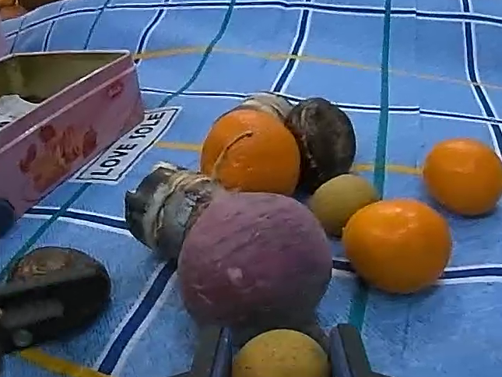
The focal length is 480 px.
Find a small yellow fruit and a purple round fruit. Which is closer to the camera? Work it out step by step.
Small yellow fruit: pixel (280, 372), depth ≈ 10.6 cm
Purple round fruit: pixel (254, 260), depth ≈ 13.4 cm
Depths: 10.6 < 13.4
Closer: small yellow fruit
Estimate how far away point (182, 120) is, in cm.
30.7
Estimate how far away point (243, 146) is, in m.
0.201
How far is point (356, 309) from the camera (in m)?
0.170
